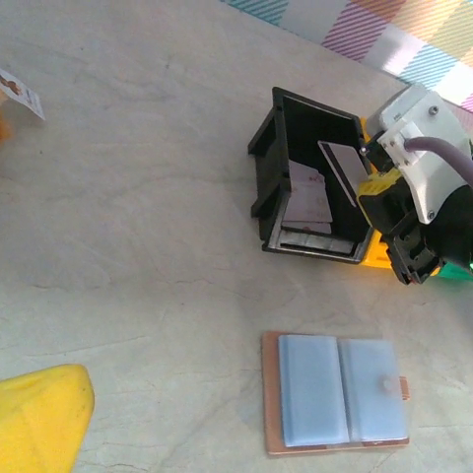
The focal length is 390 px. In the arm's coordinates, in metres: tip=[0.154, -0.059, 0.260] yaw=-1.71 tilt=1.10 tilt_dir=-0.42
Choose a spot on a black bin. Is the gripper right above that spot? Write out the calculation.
Black bin: at (265, 179)
Going straight down, the gripper lands at: (120, 450)
Gap right in the picture ≈ 0.092 m
Gap up in the picture ≈ 0.260 m
Picture right, in the arm's axes = (cos(yaw), sin(yaw)) = (cos(-1.71), sin(-1.71)) = (-0.139, -0.990)
Picture up, in the arm's axes = (-sin(yaw), cos(yaw)) = (0.990, -0.139)
Move = gap right × picture right + gap up × picture up = 0.092 × (-0.139, -0.990) + 0.260 × (0.990, -0.139) = (0.245, -0.127) m
Goal = tip + move = (0.154, -0.059) + (0.245, -0.127) = (0.399, -0.186) m
Length of the move = √(0.245² + (-0.127)²) = 0.276 m
Lined up (within 0.02 m)? 0.276 ≥ 0.02, so no
